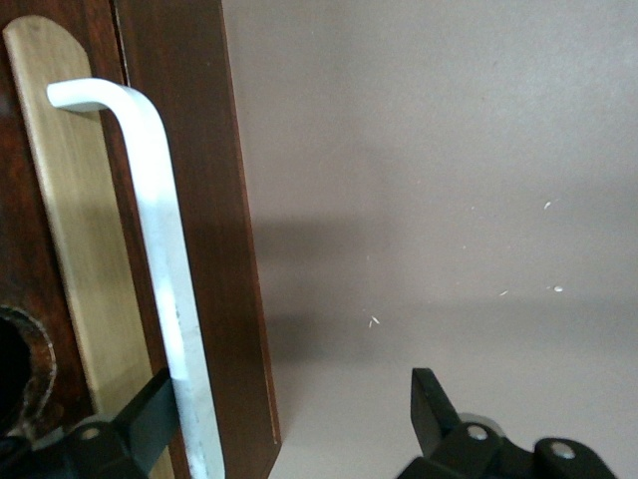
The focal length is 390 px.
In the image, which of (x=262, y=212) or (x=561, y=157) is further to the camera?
(x=262, y=212)

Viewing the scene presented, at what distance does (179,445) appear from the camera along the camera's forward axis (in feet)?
0.54

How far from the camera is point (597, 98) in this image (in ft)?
0.72

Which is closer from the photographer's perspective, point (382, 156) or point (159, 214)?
point (159, 214)

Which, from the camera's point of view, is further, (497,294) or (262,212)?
(262,212)

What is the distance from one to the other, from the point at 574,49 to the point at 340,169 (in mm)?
150

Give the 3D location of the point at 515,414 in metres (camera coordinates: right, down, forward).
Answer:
(0.134, 0.118, 0.266)

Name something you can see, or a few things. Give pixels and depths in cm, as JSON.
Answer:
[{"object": "handle", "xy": [160, 260], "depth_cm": 12.6}]

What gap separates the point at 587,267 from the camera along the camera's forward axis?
0.777 feet

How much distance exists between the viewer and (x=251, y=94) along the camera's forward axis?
26.5 centimetres

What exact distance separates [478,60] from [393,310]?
16.8 centimetres

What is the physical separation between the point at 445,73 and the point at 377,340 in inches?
7.20

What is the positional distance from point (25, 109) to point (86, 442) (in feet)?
0.33

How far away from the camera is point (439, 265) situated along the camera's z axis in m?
0.26

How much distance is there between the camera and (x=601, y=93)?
218mm

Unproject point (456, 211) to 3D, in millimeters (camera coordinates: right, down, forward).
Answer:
(86, -21, 249)

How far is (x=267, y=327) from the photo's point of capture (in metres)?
0.30

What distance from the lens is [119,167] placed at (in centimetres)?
15.1
